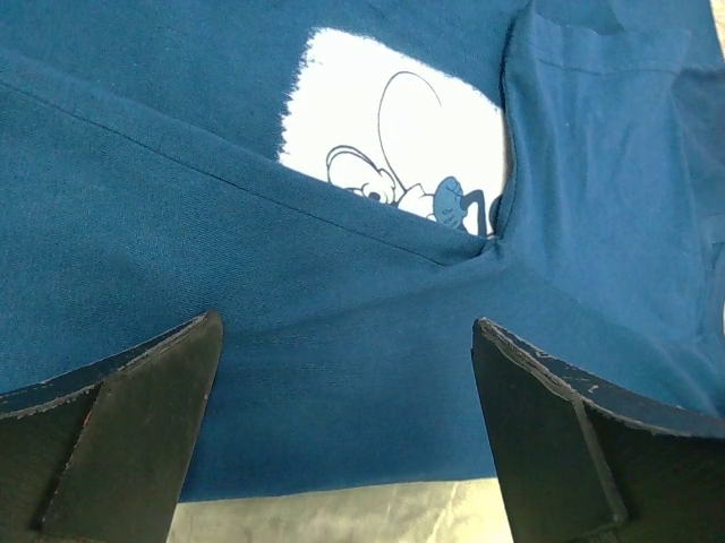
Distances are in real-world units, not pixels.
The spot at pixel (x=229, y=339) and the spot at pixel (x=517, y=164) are 16.5 cm apart.
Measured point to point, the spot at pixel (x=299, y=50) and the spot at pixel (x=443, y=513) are 20.6 cm apart.
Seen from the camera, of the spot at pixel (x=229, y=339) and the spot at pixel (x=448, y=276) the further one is the spot at pixel (x=448, y=276).
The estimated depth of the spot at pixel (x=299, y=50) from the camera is 17.3 cm.
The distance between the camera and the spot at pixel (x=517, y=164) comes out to 22.6 cm.
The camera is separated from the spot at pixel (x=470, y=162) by 21.3 cm.
